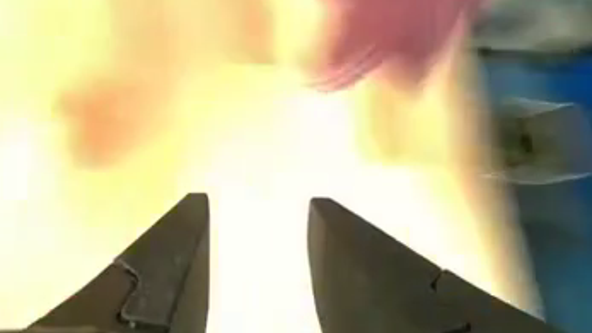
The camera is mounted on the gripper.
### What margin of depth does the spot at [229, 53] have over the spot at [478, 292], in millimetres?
About 219 millimeters.

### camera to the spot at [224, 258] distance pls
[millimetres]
About 264 millimeters.

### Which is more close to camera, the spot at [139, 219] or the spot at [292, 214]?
The spot at [139, 219].

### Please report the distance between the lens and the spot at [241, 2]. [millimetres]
About 305 millimeters.

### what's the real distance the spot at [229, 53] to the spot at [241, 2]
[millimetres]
About 35 millimeters.

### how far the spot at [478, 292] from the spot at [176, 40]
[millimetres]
About 231 millimeters.

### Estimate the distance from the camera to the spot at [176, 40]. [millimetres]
About 273 millimeters.

